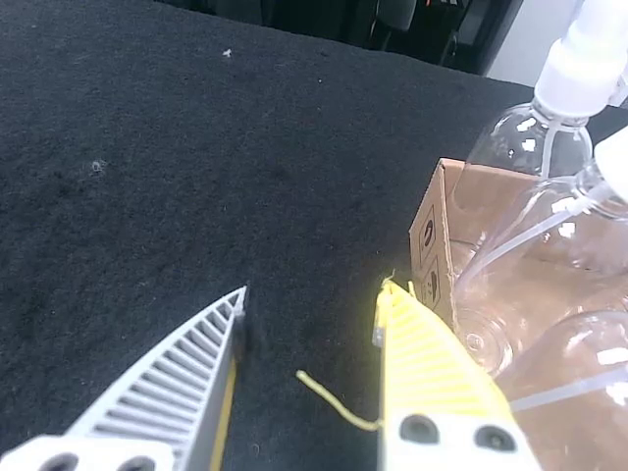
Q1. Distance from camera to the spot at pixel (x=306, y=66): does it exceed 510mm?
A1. No

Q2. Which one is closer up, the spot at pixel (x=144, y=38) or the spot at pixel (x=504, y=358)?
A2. The spot at pixel (x=504, y=358)

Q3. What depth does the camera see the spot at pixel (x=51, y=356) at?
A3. 185mm

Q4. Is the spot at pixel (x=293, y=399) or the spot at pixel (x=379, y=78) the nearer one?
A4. The spot at pixel (x=293, y=399)

